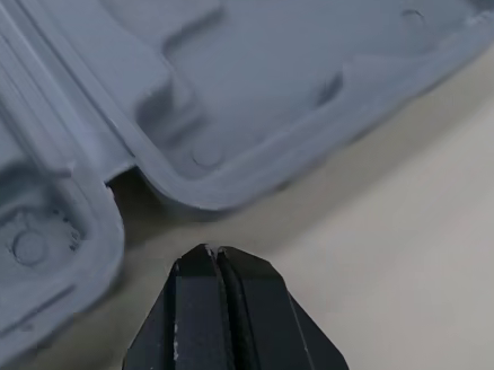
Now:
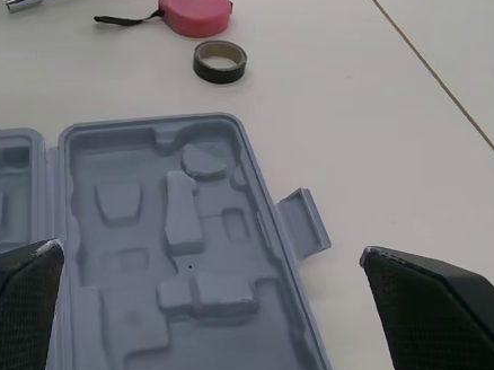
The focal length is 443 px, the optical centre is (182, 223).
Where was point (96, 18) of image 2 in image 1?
out of view
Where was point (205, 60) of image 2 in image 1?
out of view
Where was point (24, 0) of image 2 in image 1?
out of view
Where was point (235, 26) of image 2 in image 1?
out of view
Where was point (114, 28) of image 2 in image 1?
out of view
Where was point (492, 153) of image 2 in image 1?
out of view
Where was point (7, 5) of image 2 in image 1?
out of view
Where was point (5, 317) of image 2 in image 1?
on the gripper
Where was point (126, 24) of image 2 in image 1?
out of view
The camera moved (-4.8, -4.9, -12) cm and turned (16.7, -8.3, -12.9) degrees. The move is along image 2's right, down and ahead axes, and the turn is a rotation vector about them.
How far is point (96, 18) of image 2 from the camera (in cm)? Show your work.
In image 1: out of view, so can't triangulate
Estimated depth ≈ 38.1 cm
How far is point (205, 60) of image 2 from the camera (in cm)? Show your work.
In image 1: out of view, so can't triangulate
Estimated depth ≈ 36.4 cm
